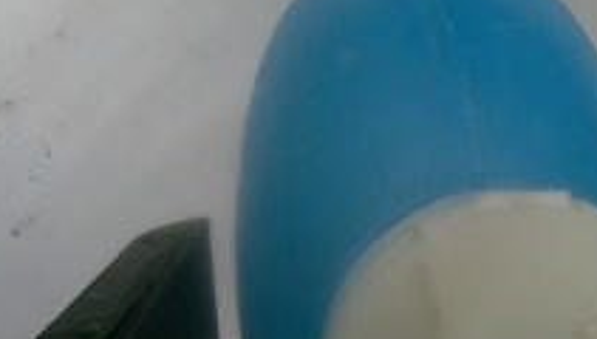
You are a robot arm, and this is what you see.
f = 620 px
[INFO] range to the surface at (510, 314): 1.3 in.
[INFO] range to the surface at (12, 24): 9.2 in.
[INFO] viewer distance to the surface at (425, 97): 2.5 in.
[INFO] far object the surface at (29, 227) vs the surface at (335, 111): The surface at (29, 227).
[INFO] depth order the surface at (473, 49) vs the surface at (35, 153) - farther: The surface at (35, 153).
